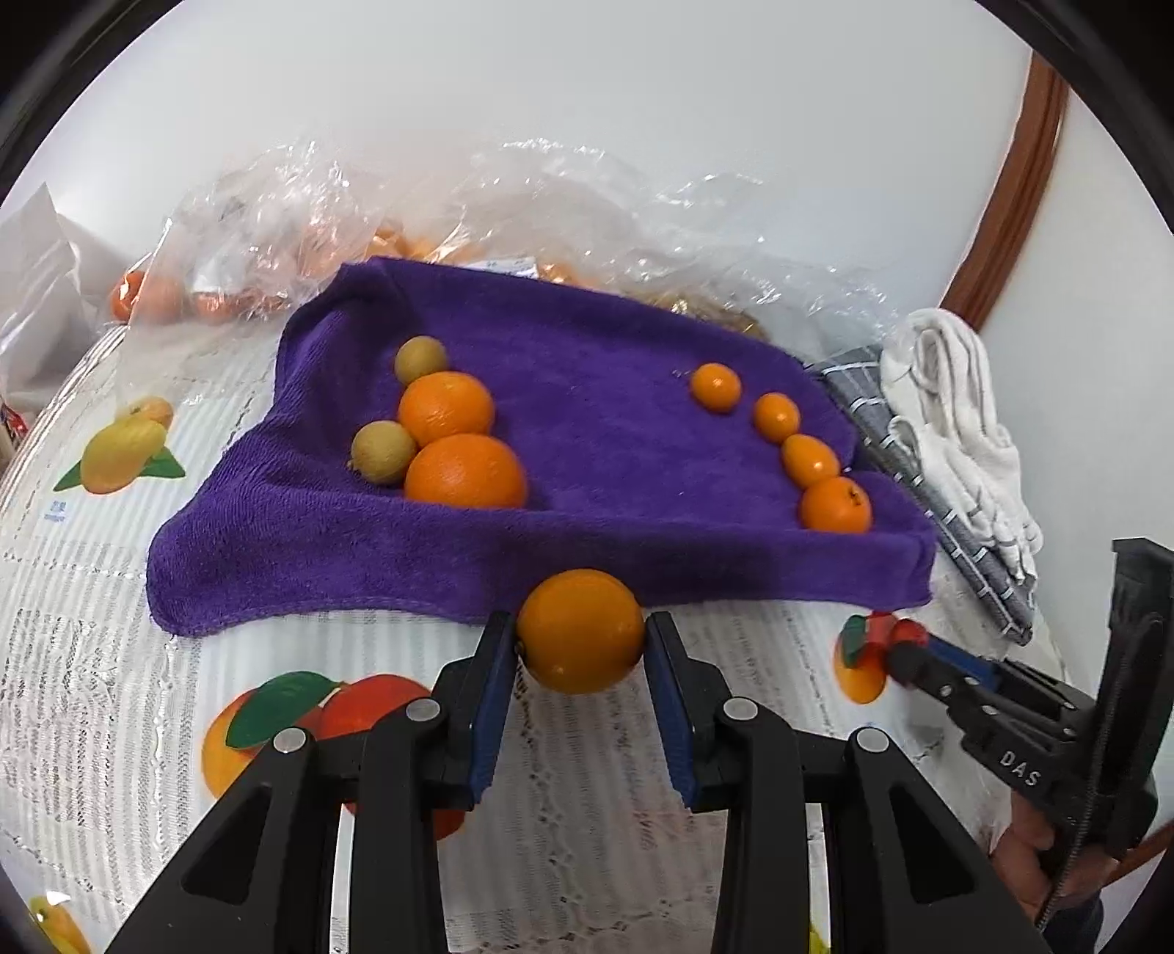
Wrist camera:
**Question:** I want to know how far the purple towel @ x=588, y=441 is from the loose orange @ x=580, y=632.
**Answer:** The actual distance between the purple towel @ x=588, y=441 and the loose orange @ x=580, y=632 is close to 130 mm.

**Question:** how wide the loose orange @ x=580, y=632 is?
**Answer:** Edge to edge, the loose orange @ x=580, y=632 spans 33 mm.

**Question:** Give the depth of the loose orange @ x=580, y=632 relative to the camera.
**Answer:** From where the picture was taken, the loose orange @ x=580, y=632 is about 107 mm away.

